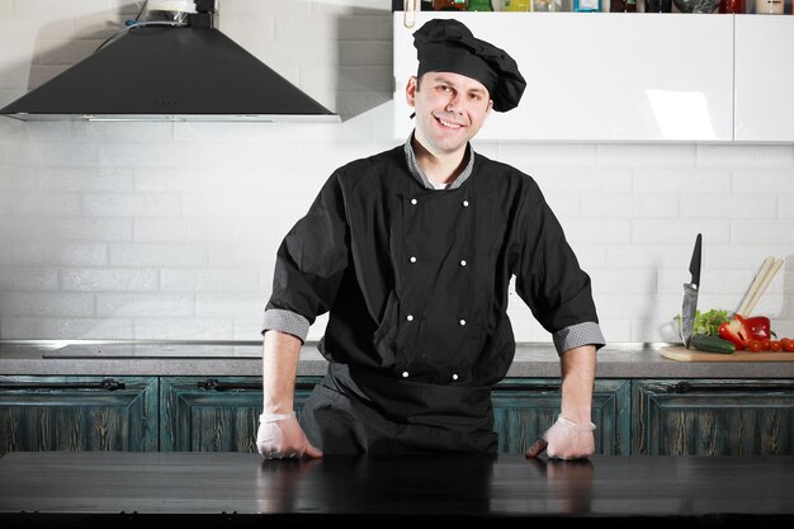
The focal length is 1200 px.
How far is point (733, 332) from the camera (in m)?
4.352
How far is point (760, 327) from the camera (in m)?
4.469
